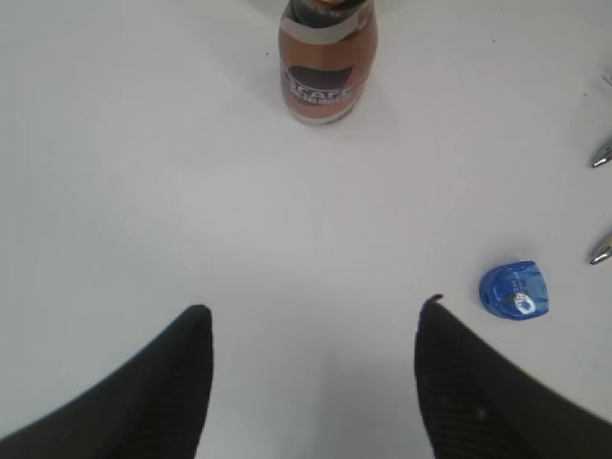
**Question:** If the brown bottle @ (328, 37) drifted to the left in the image, would it gain clearance from the blue translucent pencil sharpener @ (513, 289)?
**Answer:** Yes.

**Question:** To make the brown bottle @ (328, 37)'s bounding box enclose the blue translucent pencil sharpener @ (513, 289) as well, do you extend it on the left or right side?
**Answer:** Right.

